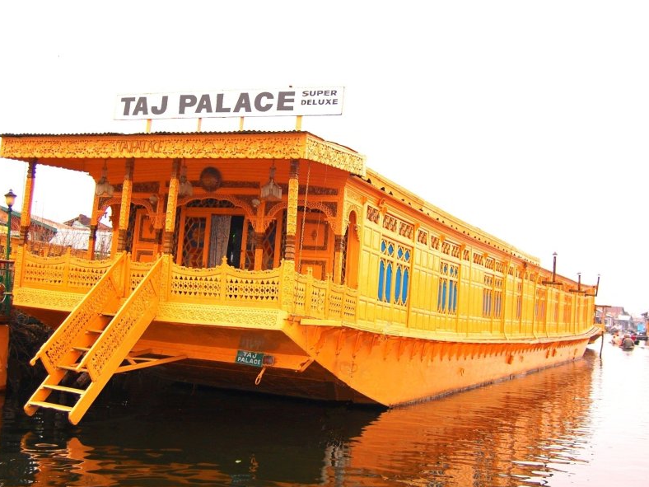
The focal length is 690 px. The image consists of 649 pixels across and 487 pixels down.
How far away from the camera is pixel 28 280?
13.1 metres

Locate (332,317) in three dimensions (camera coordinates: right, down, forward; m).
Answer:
(0.14, 1.29, 12.07)

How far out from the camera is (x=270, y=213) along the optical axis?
1415cm

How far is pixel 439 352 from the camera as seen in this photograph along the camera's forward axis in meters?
17.1

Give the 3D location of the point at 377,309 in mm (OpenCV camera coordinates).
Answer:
(1117, 1379, 14462)

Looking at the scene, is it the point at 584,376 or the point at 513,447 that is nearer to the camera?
the point at 513,447

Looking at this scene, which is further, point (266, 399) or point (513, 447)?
point (266, 399)

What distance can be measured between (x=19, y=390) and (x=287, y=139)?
7.69m

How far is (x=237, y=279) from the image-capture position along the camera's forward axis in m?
11.2

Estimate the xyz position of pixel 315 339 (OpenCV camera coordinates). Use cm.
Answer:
(-14, 163, 1176)

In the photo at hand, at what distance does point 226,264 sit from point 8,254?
7.12 meters

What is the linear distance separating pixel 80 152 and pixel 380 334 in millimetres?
6535

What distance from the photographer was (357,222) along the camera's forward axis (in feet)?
45.0

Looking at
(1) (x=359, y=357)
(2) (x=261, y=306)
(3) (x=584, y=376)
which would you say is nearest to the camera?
(2) (x=261, y=306)

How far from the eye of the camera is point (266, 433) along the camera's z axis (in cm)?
1174

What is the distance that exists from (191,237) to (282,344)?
492 centimetres

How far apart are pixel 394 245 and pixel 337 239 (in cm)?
238

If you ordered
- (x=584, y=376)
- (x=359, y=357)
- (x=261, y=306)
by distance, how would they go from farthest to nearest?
(x=584, y=376), (x=359, y=357), (x=261, y=306)

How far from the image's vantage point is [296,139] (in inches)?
437

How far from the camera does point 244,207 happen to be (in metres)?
14.4

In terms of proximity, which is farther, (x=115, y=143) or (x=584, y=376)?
(x=584, y=376)

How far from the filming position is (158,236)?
1531cm

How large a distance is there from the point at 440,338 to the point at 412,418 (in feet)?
8.72
